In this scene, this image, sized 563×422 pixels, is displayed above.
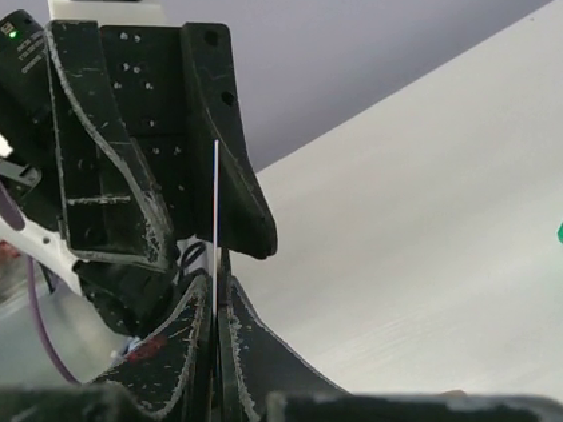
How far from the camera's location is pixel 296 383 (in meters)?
0.08

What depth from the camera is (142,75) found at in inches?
8.99

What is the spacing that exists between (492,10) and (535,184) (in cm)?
36.9

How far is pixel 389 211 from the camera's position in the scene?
552 millimetres

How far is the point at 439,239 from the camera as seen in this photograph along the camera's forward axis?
0.49 metres

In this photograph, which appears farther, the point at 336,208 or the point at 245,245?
the point at 336,208

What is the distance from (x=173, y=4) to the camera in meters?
0.67

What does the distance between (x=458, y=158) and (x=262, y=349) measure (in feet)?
1.66

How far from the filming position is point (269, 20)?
704mm

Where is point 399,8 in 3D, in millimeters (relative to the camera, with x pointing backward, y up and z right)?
(-723, 273, 157)

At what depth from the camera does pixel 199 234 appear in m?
0.24

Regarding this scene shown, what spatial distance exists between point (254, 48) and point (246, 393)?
69.7cm

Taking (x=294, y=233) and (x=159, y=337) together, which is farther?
(x=294, y=233)

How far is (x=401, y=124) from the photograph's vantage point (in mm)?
652

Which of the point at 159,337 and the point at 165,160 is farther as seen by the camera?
the point at 165,160

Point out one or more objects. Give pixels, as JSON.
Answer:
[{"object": "card", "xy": [214, 206]}]

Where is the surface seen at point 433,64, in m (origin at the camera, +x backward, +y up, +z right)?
(-0.773, 0.209, 0.216)

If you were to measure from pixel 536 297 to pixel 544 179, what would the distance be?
12.7 centimetres
